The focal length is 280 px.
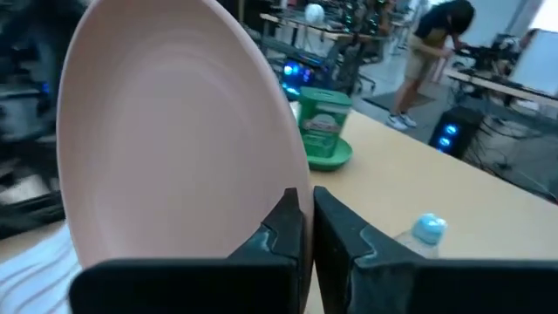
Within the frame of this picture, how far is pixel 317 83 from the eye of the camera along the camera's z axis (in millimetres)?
3154

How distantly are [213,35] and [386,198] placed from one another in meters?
0.797

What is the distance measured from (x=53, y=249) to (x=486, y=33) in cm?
405.4

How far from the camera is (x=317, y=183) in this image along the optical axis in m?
0.828

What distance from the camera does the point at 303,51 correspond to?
3.402 m

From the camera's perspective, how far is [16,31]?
0.394m

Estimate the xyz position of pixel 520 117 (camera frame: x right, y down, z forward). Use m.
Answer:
(2.254, -0.361, 2.609)

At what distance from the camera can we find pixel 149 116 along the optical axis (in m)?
0.158

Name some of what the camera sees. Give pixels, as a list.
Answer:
- person (432, 44)

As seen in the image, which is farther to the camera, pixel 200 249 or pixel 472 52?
pixel 472 52

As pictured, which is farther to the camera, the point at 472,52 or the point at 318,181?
the point at 472,52

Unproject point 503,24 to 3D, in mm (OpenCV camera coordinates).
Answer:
(2383, -1395, 2975)

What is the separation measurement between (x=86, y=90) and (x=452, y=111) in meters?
2.952

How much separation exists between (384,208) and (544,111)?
9.019ft

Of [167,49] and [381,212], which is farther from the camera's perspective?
[381,212]

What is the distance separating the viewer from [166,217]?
6.28 inches

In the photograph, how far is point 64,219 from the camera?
57.0cm

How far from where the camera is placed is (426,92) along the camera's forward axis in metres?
4.671
